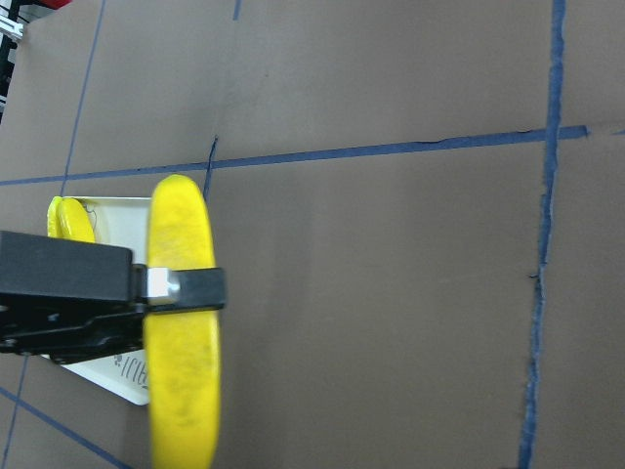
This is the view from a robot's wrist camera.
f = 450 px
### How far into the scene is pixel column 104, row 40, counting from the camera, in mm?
About 840 mm.

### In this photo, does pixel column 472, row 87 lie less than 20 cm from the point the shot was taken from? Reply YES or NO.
NO.

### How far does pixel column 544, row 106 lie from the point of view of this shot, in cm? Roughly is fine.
About 36 cm.

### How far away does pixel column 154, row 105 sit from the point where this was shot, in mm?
About 696 mm.

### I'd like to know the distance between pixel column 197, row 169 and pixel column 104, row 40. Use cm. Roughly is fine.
About 43 cm.

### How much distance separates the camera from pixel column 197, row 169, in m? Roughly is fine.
About 0.60 m.

